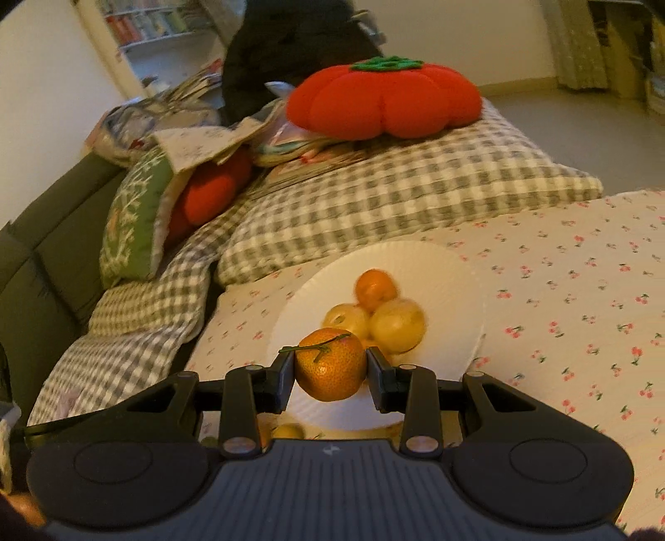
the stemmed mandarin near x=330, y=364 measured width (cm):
3.4
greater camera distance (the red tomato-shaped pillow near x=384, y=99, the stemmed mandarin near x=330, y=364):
red tomato-shaped pillow
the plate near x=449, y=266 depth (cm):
28.0
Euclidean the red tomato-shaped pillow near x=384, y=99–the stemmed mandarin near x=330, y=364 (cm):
42.8
